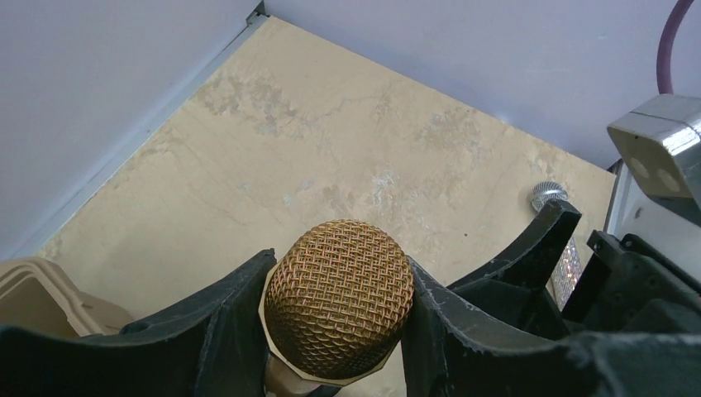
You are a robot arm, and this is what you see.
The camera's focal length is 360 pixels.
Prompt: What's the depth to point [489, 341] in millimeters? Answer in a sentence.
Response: Point [489, 341] is at a depth of 64 mm.

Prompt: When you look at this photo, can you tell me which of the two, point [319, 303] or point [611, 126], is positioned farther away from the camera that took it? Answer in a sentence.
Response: Of the pair point [319, 303] and point [611, 126], the one farther out is point [611, 126].

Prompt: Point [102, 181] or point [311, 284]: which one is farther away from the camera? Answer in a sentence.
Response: Between point [102, 181] and point [311, 284], the greater distance from the camera belongs to point [102, 181].

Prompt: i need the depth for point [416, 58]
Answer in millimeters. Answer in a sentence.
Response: Relative to the camera, point [416, 58] sits at a depth of 649 mm.

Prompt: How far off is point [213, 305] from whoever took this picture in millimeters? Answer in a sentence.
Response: Point [213, 305] sits 87 mm from the camera.

